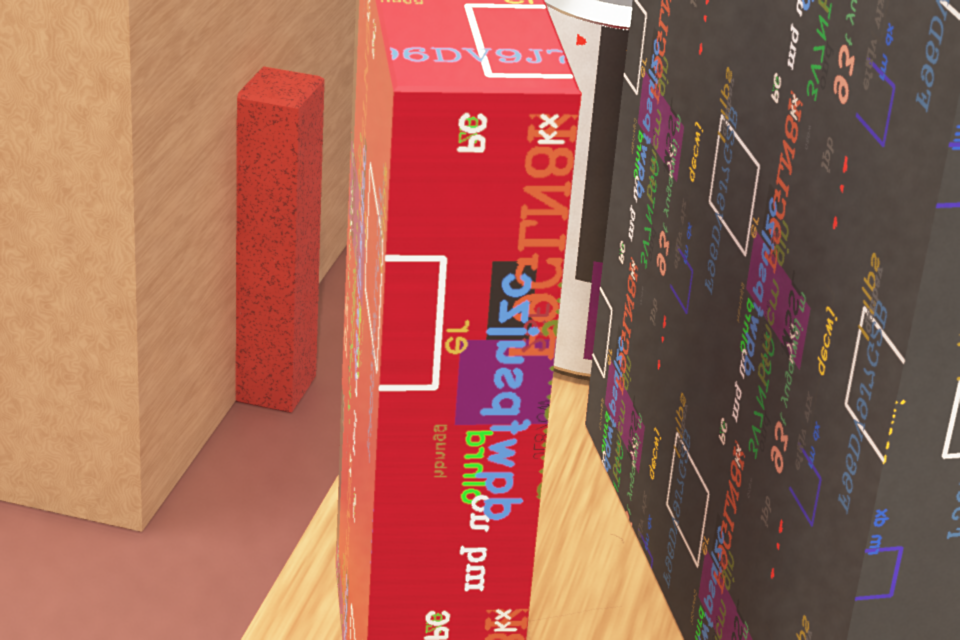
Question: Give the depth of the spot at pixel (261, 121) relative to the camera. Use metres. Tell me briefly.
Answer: Around 1.82 m.

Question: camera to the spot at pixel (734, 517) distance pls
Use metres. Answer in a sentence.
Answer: The depth is 0.46 m.

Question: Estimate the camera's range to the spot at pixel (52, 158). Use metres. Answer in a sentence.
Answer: It's about 1.62 m away.

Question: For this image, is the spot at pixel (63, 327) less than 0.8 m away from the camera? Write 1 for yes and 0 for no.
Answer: 0

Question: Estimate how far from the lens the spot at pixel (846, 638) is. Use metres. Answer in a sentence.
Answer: It's roughly 0.40 m from the lens.

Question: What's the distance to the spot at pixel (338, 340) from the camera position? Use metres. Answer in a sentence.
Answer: The camera is 2.10 m from the spot at pixel (338, 340).

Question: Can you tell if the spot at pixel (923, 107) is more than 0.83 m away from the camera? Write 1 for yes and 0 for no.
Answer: 0

